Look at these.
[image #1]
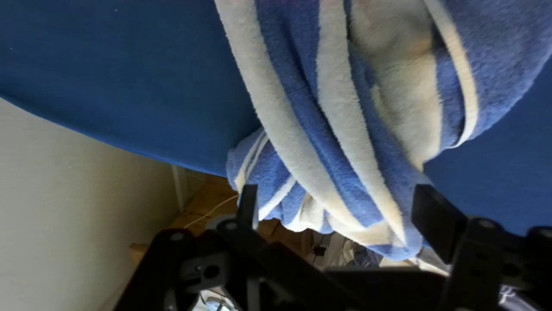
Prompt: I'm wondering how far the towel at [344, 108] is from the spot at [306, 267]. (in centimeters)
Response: About 17.0 cm

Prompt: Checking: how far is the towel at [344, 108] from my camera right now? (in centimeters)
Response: About 23.9 cm

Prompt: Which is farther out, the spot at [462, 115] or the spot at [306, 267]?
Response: The spot at [462, 115]

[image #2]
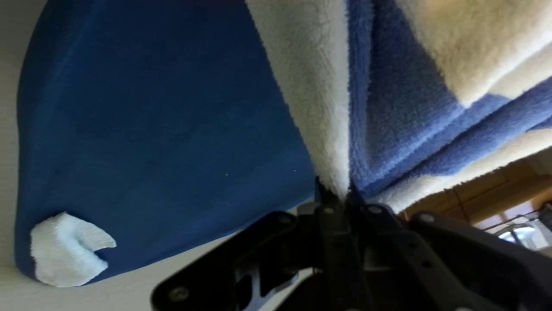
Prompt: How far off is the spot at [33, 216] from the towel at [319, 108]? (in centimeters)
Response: About 51.3 cm

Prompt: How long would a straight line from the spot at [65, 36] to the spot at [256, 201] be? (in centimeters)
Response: About 28.6 cm

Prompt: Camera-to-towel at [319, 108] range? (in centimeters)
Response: About 12.8 cm

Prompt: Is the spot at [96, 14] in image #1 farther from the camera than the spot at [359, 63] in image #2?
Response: Yes

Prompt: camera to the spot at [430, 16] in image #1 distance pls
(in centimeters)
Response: About 22.6 cm

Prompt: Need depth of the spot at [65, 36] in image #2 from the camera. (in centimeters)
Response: About 26.7 cm

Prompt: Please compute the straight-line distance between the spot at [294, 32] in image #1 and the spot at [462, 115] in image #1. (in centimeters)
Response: About 14.6 cm

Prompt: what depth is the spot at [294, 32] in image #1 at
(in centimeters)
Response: About 23.9 cm

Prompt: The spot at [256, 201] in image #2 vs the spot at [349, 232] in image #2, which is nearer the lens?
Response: The spot at [349, 232] in image #2

